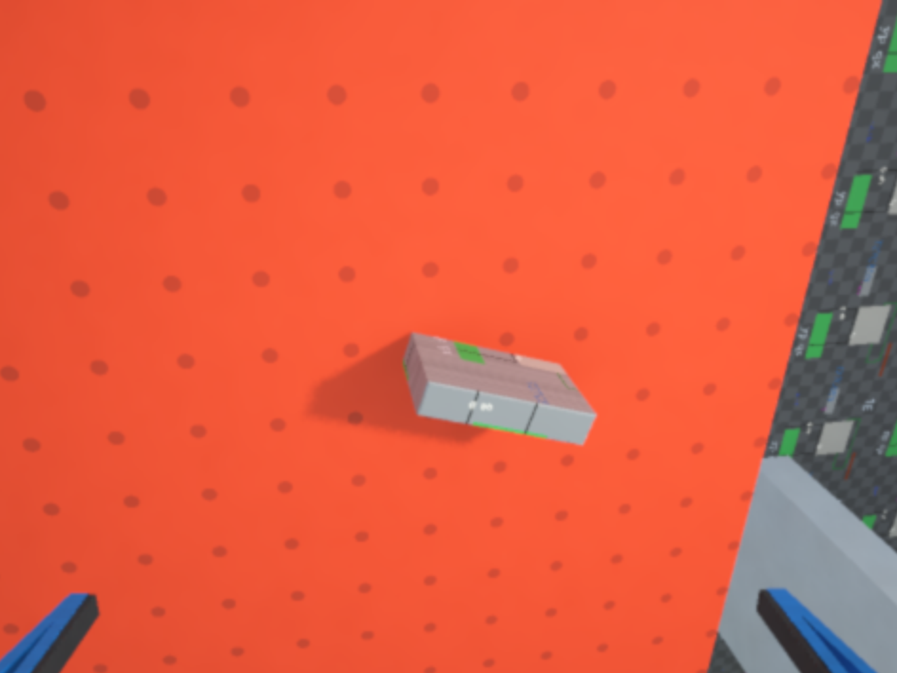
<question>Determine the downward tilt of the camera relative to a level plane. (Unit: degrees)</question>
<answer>63°</answer>
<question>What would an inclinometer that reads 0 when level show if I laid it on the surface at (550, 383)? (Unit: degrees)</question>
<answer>90°</answer>
